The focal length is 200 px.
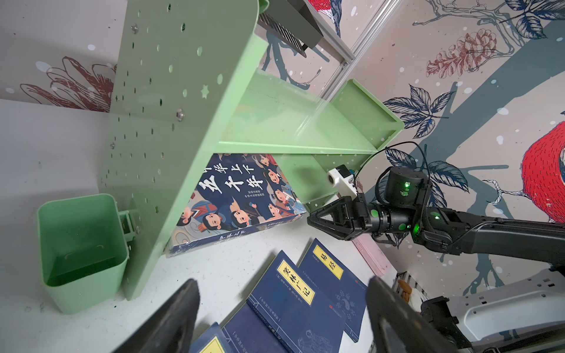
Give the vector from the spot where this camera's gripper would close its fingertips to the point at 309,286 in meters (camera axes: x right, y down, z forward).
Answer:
(0.060, 0.178, 0.333)

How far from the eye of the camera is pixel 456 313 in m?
0.421

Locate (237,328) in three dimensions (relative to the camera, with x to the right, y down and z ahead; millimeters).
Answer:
(-70, 231, 313)

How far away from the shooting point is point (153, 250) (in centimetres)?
20.1

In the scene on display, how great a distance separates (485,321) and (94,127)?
0.870 m

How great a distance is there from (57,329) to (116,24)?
46.7 cm

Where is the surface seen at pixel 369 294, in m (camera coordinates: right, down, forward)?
(0.040, 0.052, 0.090)

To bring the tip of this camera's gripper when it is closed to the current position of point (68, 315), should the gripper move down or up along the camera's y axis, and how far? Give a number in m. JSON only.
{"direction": "down", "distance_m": 0.106}

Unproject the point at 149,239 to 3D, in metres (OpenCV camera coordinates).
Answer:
(-0.133, 0.063, 0.201)

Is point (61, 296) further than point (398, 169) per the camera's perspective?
No

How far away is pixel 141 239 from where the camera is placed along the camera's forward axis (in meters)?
0.217

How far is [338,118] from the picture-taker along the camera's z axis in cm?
49.3

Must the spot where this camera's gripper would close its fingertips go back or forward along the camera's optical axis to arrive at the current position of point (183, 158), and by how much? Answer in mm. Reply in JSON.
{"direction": "forward", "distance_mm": 56}

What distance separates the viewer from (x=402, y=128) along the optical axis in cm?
49.0

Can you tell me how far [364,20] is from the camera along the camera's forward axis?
2.435ft

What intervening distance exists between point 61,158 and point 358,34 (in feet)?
3.074

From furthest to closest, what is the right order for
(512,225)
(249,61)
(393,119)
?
(393,119) → (512,225) → (249,61)

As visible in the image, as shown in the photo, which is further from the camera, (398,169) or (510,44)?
(510,44)

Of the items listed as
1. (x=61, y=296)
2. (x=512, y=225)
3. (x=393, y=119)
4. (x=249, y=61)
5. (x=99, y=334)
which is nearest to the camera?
(x=249, y=61)

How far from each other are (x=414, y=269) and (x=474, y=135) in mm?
485

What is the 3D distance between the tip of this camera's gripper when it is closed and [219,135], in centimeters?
9.5

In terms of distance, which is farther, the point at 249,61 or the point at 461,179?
the point at 461,179

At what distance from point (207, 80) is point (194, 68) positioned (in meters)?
0.017

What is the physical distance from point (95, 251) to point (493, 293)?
71.2 centimetres

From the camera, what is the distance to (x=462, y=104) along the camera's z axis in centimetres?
62.8

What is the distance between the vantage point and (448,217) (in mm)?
388

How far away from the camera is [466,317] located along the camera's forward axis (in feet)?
1.341
